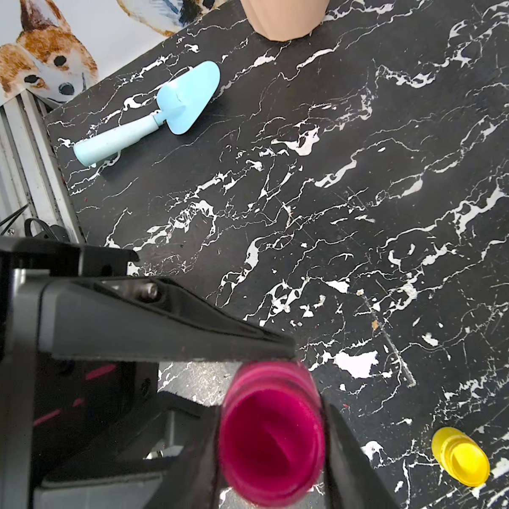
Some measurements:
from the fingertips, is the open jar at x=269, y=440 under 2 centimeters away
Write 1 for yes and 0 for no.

1

